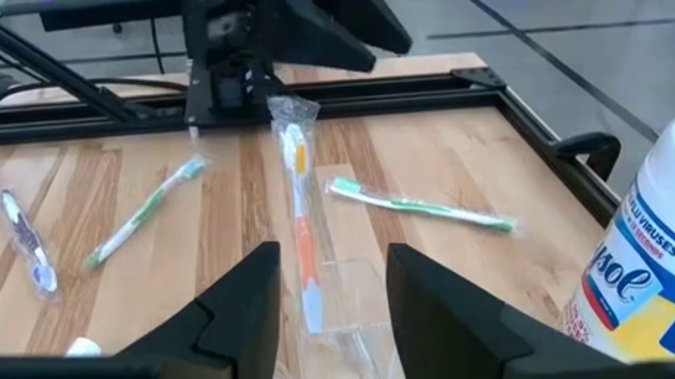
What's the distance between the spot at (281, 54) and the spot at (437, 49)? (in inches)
117.6 inches
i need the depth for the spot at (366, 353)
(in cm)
37.8 centimeters
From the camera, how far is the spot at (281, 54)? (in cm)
31.5 centimeters
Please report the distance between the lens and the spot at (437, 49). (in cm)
311.1 centimeters
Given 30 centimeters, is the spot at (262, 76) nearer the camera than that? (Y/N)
N
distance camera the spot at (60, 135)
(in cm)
58.8 centimeters
